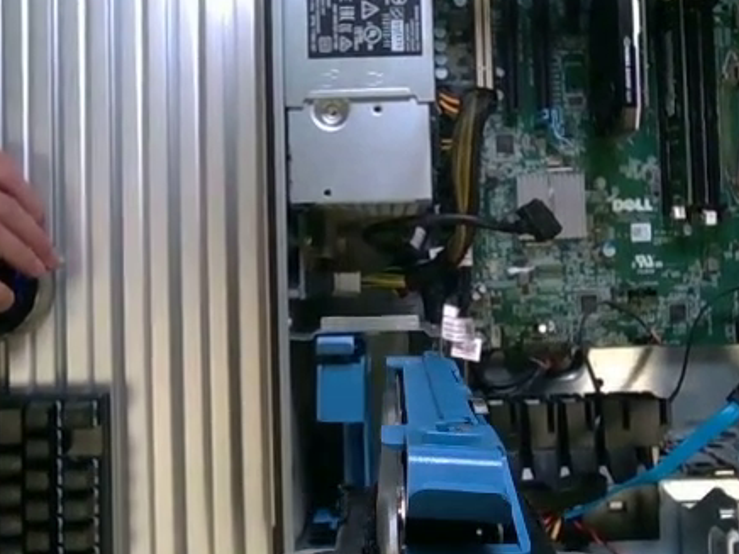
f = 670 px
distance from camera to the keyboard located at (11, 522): 43.2 centimetres
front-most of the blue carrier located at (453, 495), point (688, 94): The blue carrier located at (453, 495)
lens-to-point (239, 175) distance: 46.6 centimetres
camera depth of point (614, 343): 43.7 centimetres
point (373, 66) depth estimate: 29.2 centimetres
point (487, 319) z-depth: 44.0 centimetres
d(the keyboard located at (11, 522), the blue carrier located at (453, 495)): 42.8 centimetres
